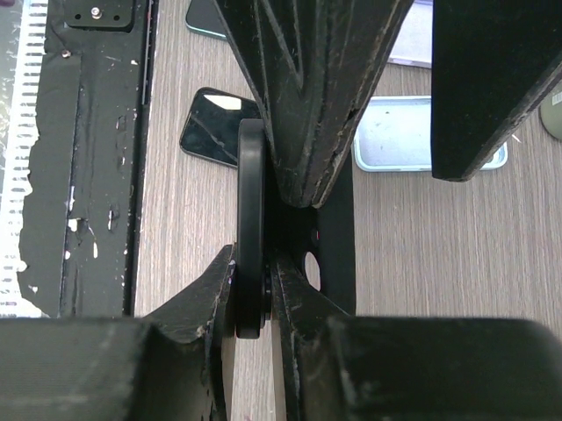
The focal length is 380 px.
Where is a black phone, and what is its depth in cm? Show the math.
Location: (219, 109)
Edge pixels: (210, 159), (230, 94)
Size in the image = √((230 − 210)² + (159 − 94)²) = 68 px
Real size ≈ 7.0 cm
Depth = focal length × real size ÷ size in the image = 380 × 7.0 ÷ 68 = 39.1 cm
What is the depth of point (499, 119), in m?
0.107
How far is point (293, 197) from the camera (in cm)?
10.8
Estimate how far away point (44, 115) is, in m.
0.381
